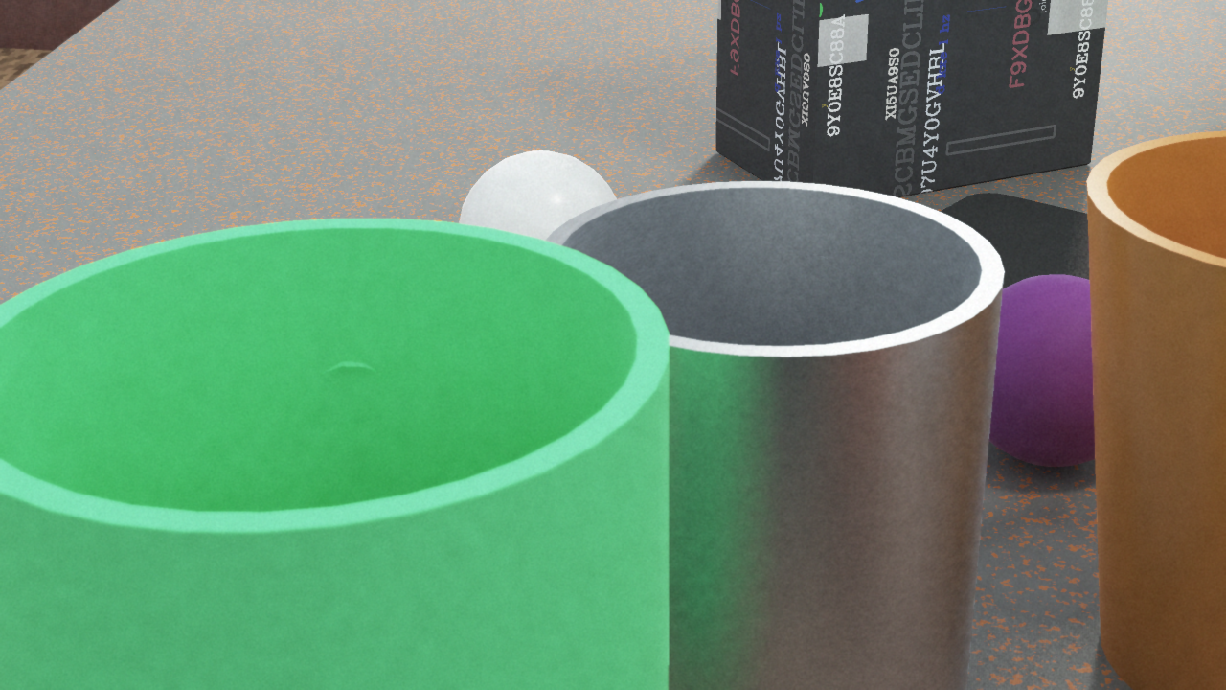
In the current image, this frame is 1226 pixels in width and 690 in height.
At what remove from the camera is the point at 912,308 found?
0.274m

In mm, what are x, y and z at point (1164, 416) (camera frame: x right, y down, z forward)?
(82, 11, 257)

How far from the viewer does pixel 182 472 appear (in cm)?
19.4

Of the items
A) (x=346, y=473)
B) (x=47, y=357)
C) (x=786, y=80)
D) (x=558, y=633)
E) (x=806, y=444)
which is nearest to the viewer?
(x=558, y=633)

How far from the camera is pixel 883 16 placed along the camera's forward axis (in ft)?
1.567

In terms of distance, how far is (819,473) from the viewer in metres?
0.228

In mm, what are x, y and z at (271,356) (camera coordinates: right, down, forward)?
(-39, 1, 195)

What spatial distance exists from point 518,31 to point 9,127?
0.203 meters

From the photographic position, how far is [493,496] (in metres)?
0.137

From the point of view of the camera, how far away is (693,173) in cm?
52.6

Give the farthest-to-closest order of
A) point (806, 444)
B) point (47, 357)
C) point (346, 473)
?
point (806, 444)
point (346, 473)
point (47, 357)

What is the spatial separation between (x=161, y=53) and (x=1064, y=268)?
377 millimetres

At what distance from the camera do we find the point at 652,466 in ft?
0.509

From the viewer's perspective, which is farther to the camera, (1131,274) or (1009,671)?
(1009,671)

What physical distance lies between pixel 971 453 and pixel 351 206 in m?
0.294

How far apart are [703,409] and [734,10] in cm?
30.9

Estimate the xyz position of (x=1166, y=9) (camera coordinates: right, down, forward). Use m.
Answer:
(0.225, -0.137, 0.704)

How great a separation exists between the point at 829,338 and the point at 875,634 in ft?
0.201

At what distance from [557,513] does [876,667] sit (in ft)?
0.378

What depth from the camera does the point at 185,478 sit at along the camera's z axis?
7.68 inches

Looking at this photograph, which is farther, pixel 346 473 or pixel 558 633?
pixel 346 473

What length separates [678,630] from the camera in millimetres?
242
